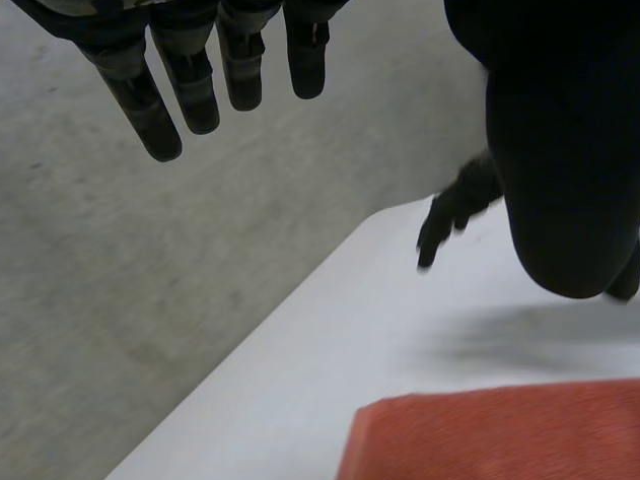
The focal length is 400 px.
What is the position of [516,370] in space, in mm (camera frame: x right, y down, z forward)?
(176, 117, 352)

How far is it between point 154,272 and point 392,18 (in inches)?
41.04

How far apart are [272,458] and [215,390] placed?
241 millimetres

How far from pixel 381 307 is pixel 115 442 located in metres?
0.45

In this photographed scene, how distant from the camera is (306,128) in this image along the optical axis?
933 mm

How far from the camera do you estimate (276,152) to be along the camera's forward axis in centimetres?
86.5

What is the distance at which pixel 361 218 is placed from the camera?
1.01m

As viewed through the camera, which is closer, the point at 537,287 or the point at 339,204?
the point at 537,287

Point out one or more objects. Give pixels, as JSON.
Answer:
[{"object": "orange towel", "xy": [501, 434]}]

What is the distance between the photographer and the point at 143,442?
60.5cm

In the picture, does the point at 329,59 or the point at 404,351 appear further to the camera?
the point at 329,59

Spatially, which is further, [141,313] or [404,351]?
[141,313]

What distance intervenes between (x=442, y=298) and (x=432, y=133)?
898mm

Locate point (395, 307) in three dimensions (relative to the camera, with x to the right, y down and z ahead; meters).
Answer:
(0.104, 0.094, 0.552)

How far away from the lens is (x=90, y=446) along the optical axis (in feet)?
1.87

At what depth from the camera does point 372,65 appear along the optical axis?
1.12 m

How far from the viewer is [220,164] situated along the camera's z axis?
77.3 cm

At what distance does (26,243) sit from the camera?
55.6cm
